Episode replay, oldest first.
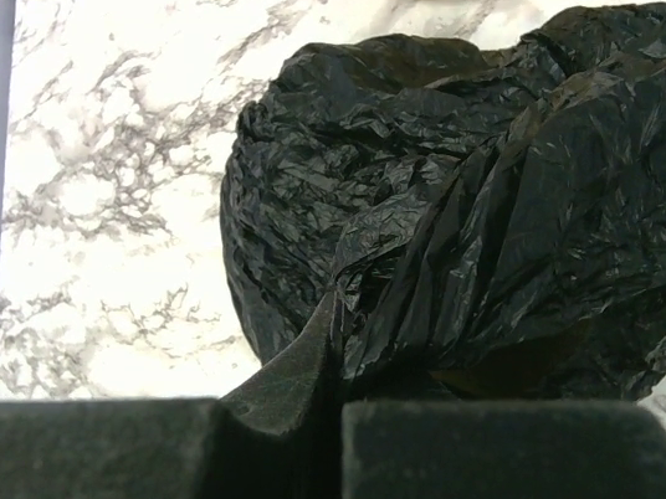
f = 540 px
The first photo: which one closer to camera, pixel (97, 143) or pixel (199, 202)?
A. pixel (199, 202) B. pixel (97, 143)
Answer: A
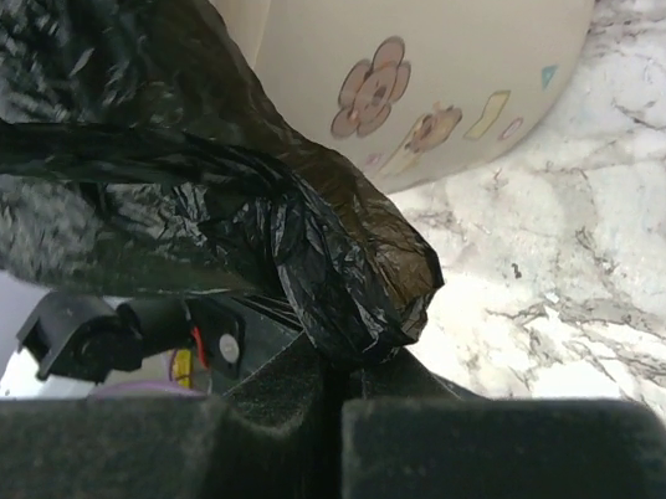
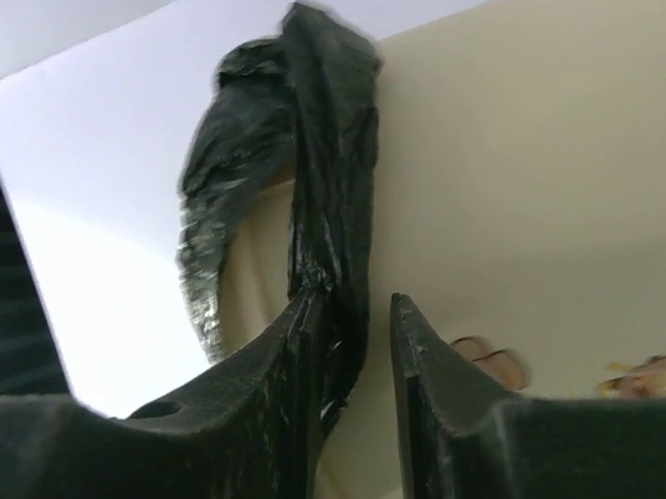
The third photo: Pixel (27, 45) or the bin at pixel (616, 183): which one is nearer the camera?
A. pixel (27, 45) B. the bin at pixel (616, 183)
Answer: B
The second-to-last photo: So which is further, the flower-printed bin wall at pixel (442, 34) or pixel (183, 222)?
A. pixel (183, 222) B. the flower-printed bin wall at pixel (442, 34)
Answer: B
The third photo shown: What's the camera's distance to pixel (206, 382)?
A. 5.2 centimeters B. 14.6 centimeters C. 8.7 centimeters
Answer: C
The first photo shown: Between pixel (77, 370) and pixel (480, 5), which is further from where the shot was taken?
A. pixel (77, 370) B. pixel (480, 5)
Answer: A
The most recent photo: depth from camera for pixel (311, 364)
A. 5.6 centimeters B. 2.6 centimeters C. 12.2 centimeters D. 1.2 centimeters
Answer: C
